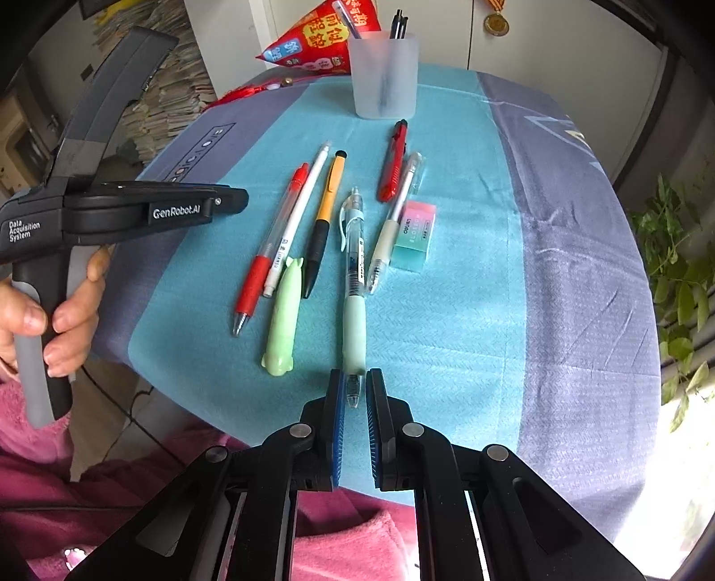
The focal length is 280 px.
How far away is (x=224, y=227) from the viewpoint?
186 millimetres

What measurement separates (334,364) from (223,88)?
38.12 inches

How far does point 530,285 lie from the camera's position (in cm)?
14.5

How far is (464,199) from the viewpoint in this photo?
0.177 metres

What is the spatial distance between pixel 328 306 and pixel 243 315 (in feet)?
0.161

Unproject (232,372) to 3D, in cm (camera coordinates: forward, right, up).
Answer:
(13.8, -6.7, -3.7)

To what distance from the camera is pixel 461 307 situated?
0.143 metres

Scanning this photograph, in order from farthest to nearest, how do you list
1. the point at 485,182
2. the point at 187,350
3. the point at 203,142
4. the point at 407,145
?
the point at 203,142 > the point at 407,145 > the point at 485,182 > the point at 187,350

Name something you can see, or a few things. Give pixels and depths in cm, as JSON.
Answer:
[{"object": "mint-grip pen", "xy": [354, 286], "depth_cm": 14.9}, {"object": "tablecloth", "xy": [469, 313], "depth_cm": 14.1}]

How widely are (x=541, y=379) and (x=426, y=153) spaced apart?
19.6 cm

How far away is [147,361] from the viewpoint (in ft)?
0.473

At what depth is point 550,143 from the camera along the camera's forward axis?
217mm

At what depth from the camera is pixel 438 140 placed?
217 mm

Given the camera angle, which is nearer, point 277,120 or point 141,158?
point 277,120

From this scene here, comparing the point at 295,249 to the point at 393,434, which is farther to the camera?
the point at 295,249

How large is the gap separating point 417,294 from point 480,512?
11.4 centimetres

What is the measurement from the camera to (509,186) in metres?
0.184

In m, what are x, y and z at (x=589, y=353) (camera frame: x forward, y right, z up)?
(0.122, 0.144, -0.029)
